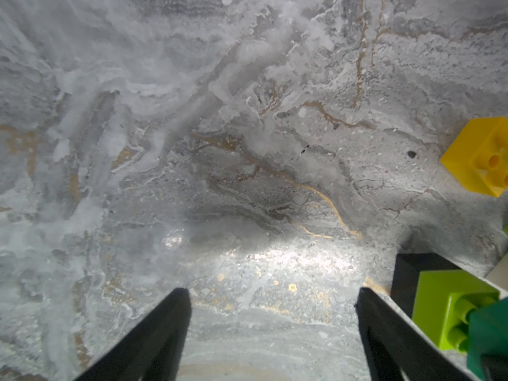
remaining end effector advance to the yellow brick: 1.9 inches.
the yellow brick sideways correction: 4.7 inches to the right.
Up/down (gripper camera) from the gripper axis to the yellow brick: Up.
